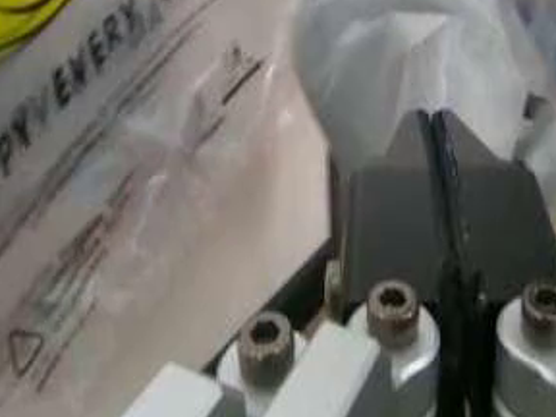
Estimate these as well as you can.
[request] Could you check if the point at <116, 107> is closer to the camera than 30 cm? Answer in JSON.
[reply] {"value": false}
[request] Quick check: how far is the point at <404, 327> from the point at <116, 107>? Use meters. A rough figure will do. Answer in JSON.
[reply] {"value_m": 0.32}
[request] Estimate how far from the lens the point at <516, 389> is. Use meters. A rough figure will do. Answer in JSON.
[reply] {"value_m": 0.09}
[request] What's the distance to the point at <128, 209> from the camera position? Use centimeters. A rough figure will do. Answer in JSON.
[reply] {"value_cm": 39}
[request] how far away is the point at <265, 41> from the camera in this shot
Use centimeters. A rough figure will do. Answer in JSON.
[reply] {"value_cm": 45}
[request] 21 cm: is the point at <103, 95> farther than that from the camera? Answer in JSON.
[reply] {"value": true}
